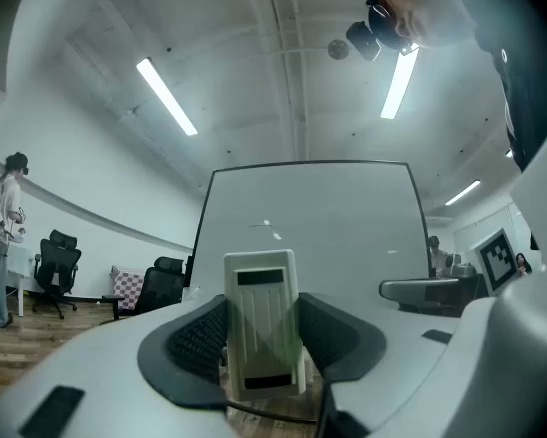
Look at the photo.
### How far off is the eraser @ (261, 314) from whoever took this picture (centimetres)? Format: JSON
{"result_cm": 8.8}

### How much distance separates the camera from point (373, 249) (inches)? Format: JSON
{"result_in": 25.8}

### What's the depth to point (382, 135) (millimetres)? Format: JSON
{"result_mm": 2570}

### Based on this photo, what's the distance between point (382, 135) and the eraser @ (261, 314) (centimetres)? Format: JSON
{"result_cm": 380.7}

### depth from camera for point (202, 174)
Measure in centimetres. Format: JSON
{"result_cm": 401.8}

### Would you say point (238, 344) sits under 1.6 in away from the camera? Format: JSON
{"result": false}

